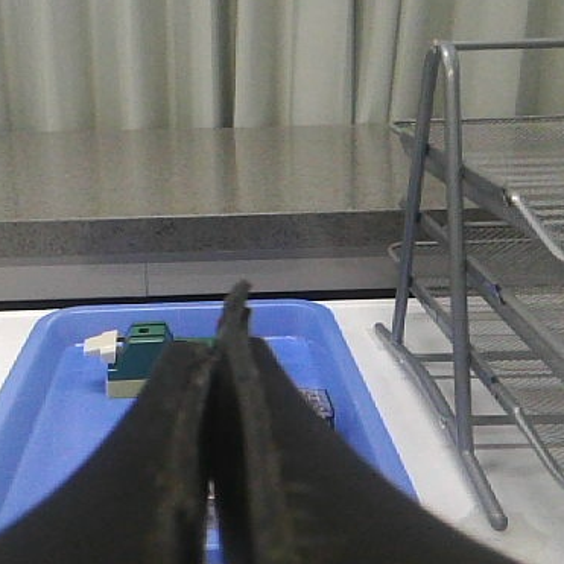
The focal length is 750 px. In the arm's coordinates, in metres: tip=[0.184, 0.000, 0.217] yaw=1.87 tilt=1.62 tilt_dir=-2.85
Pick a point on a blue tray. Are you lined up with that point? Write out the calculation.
Blue tray: pixel (29, 470)
Spot straight below the gripper: below the image
Gap right in the image ≈ -0.097 m
Gap up in the image ≈ 0.309 m
Image right, in the arm's axes = (cos(yaw), sin(yaw)) = (cos(1.87), sin(1.87)) = (-0.295, 0.956)
Image up, in the arm's axes = (-sin(yaw), cos(yaw)) = (-0.956, -0.295)
Move = gap right × image right + gap up × image up = -0.097 × (-0.295, 0.956) + 0.309 × (-0.956, -0.295) = (-0.267, -0.184) m
New position = tip + move = (0.184, 0.000) + (-0.267, -0.184) = (-0.083, -0.184) m
Distance to move = √((-0.267)² + (-0.184)²) = 0.324 m
Lined up (within 0.02 m)? 0.324 ≥ 0.02, so no
